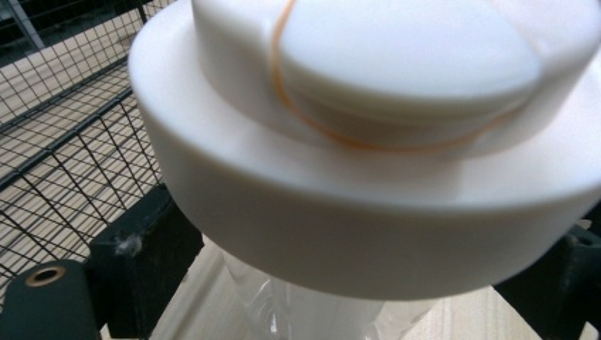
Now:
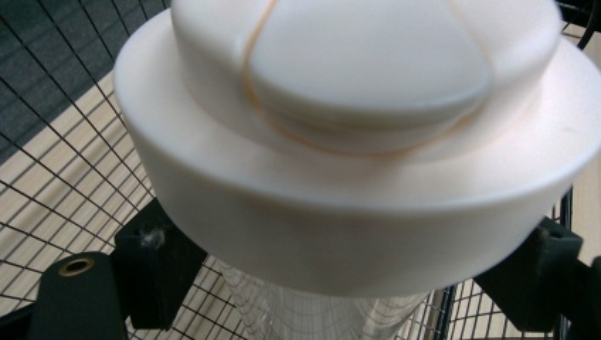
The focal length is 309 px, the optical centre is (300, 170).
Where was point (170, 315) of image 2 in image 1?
on the gripper
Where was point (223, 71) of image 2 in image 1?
moved
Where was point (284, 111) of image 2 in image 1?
moved
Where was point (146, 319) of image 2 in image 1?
on the gripper
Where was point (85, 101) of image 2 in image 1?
[12, 66]
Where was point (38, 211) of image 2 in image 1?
out of view
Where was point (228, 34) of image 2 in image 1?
moved
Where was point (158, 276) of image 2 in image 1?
on the gripper
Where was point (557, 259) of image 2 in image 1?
on the gripper
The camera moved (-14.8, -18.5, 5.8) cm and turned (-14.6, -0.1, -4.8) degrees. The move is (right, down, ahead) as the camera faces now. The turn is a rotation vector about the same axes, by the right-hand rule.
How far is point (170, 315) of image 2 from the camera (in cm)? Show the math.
Match in image 1: it moves with the camera, so can't triangulate
Estimated depth ~ 7.3 cm
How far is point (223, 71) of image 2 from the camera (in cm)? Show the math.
Match in image 1: it moved, so can't triangulate
Estimated depth ~ 4.8 cm
